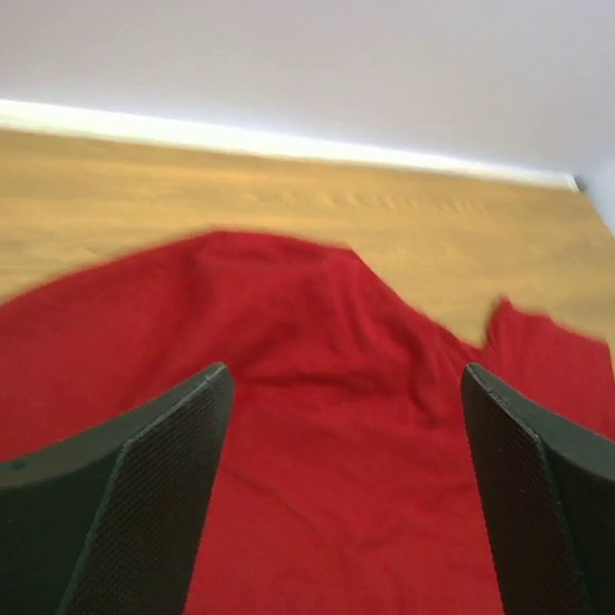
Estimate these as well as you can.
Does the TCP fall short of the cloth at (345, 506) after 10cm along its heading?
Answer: No
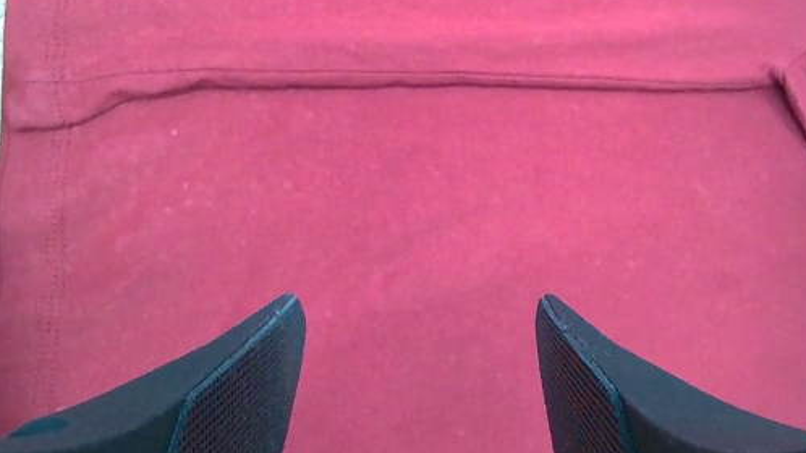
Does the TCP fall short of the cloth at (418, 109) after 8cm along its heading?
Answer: Yes
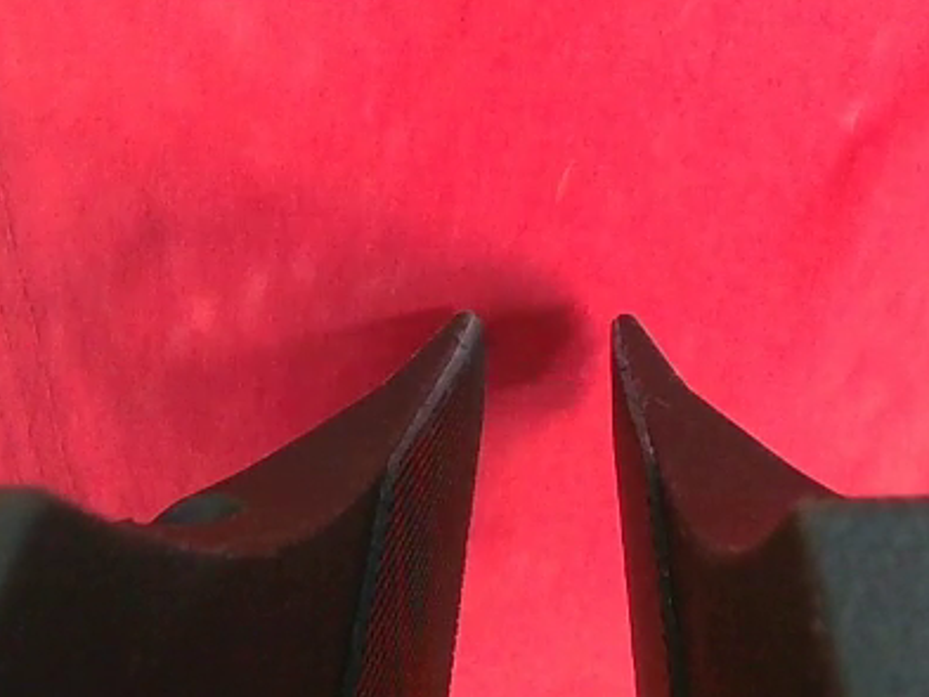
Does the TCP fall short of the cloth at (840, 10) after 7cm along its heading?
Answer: No
